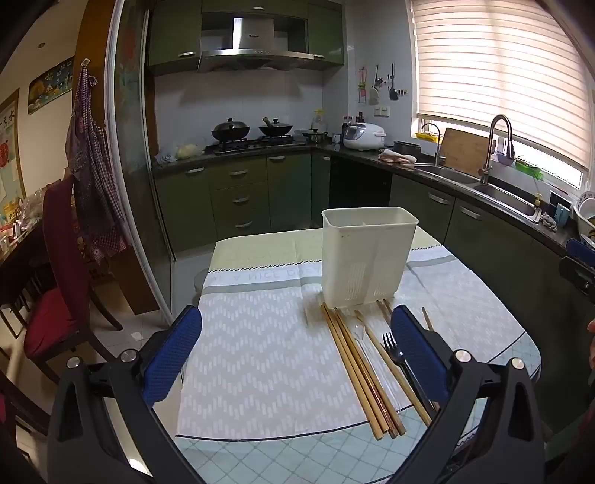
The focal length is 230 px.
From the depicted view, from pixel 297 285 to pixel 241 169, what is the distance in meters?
1.426

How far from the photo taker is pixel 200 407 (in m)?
0.219

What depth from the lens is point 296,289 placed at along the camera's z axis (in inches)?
16.71

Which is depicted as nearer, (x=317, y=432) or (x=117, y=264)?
(x=317, y=432)

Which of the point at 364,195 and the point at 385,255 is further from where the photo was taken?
the point at 364,195

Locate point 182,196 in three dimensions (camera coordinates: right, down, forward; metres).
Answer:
(-0.841, -0.355, 1.528)

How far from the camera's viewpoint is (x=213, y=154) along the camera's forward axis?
1.565m

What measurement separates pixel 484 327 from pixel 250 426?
418 mm

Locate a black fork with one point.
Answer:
(400, 357)

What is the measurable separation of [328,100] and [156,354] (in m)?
2.581

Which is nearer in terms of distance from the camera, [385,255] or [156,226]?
[385,255]

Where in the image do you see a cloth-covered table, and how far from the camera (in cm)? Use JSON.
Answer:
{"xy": [260, 354], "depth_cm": 30.2}

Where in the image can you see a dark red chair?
(63,276)

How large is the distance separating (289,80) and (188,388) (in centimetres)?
252.0

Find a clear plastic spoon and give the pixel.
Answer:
(363, 344)

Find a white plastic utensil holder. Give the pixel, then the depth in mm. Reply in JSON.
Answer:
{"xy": [366, 257], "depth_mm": 324}

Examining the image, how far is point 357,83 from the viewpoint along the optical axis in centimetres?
173.2

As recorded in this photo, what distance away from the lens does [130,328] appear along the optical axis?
1.106 meters

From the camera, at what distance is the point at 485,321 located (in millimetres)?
304

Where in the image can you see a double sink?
(495,190)

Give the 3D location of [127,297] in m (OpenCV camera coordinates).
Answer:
(-1.060, 0.334, 1.128)

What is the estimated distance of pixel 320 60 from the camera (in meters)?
1.564

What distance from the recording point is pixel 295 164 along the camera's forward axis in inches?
71.12
